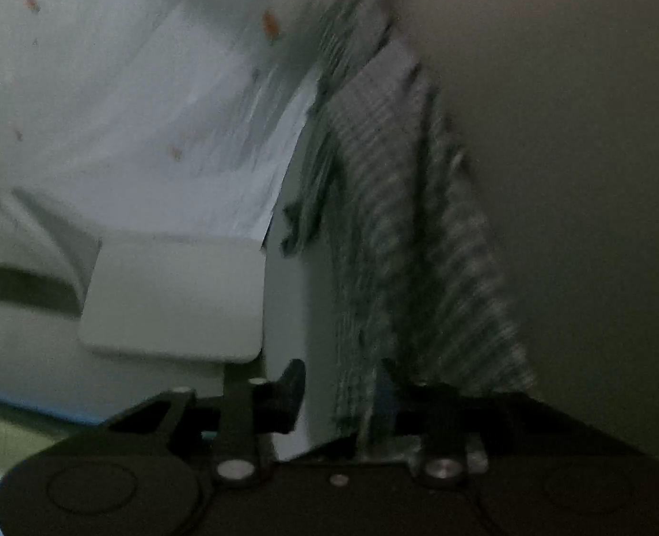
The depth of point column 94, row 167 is 31.9 inches.
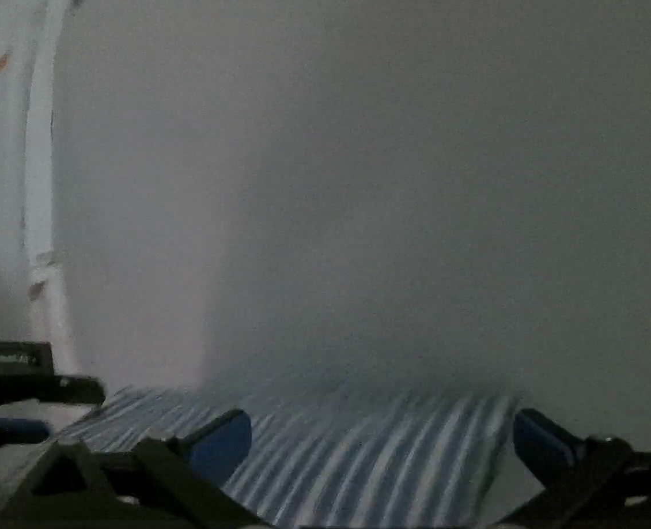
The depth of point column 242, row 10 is 12.9 inches.
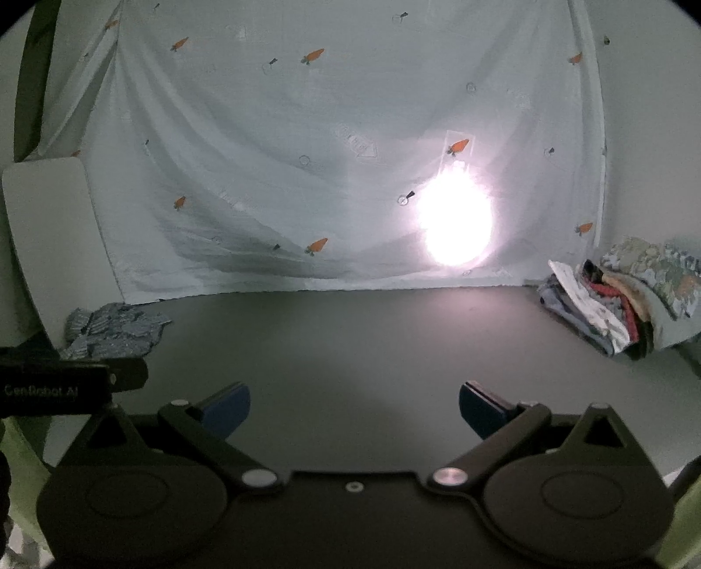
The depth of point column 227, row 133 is 29.3 inches.
